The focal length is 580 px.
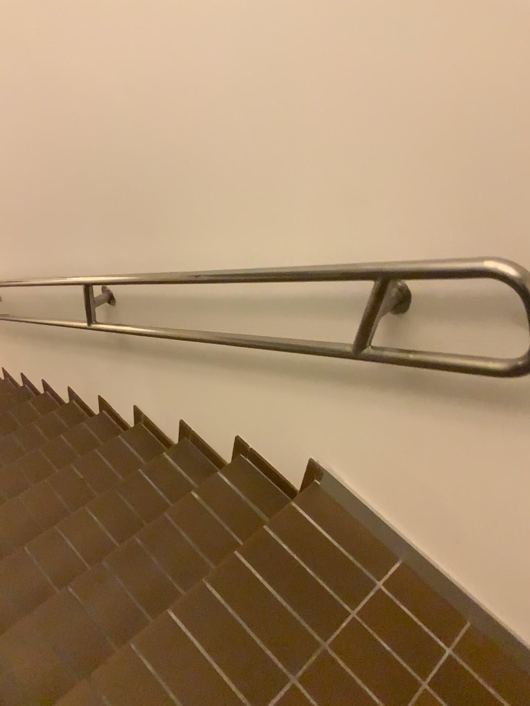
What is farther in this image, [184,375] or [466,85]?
[184,375]

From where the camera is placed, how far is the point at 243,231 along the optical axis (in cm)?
141

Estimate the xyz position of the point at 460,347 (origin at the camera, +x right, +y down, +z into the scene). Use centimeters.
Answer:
(37, 0, 109)

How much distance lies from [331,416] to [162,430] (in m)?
0.98

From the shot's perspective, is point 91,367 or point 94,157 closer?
point 94,157

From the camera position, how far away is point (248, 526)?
5.47 ft

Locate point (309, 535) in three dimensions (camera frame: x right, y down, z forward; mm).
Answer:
(117, 493, 1516)

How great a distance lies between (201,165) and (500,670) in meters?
1.37

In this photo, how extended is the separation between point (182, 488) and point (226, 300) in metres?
0.67

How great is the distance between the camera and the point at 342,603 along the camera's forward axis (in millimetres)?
1391

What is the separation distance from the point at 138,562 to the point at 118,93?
1.27 m

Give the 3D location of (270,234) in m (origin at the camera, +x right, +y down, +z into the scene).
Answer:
(0.02, -0.26, 1.35)

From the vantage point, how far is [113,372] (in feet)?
7.89

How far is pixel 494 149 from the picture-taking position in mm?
880

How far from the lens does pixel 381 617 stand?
138 cm

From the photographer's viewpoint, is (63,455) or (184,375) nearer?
(184,375)

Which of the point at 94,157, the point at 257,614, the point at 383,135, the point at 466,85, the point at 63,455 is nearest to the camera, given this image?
the point at 466,85

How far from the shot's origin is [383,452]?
1385mm

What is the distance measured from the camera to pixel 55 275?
2.41m

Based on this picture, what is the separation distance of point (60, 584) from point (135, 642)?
1.54 ft

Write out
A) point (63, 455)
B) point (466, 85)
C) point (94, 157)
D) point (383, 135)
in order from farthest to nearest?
point (63, 455) → point (94, 157) → point (383, 135) → point (466, 85)

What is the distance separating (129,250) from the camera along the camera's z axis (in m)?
1.85

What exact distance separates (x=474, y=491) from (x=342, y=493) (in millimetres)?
428
